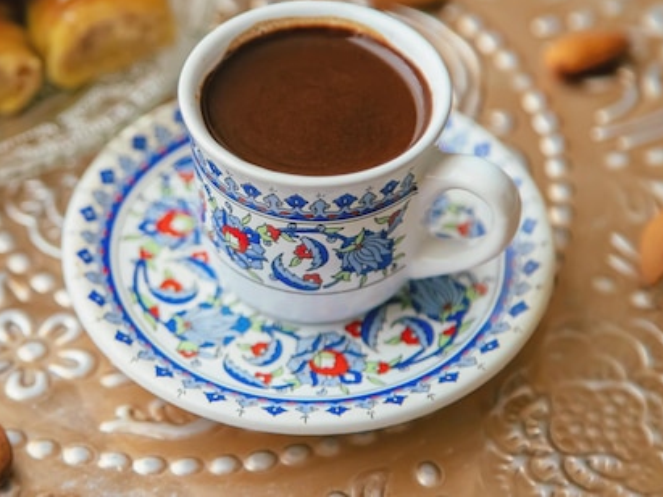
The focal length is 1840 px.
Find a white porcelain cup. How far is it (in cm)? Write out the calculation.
Location: (336, 213)
Edge pixels: (181, 110), (481, 262)
Size in the image = sqrt((481 - 181)^2 + (262 - 110)^2) = 336 px
Actual size ≈ 7.6 cm
Distance from the camera = focal length * actual size / size in the image = 1840 * 7.6 / 336 = 41.6 cm
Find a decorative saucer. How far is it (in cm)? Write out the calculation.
Location: (275, 357)
Edge pixels: (66, 270), (526, 333)
Size in the image = sqrt((526 - 66)^2 + (333 - 270)^2) = 464 px
Actual size ≈ 10.9 cm
Distance from the camera = focal length * actual size / size in the image = 1840 * 10.9 / 464 = 43.2 cm
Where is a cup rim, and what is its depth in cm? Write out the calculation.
Location: (304, 13)
Edge pixels: (178, 87), (449, 78)
Size in the image = sqrt((449 - 178)^2 + (87 - 78)^2) = 271 px
Actual size ≈ 6.3 cm
Distance from the camera = focal length * actual size / size in the image = 1840 * 6.3 / 271 = 42.8 cm
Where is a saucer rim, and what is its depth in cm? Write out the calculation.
Location: (304, 428)
Edge pixels: (62, 258), (531, 331)
Size in the image = sqrt((531 - 62)^2 + (331 - 258)^2) = 475 px
Actual size ≈ 11.3 cm
Distance from the camera = focal length * actual size / size in the image = 1840 * 11.3 / 475 = 43.8 cm
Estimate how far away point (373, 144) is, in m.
0.411
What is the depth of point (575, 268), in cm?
46.1
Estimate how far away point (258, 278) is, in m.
0.428
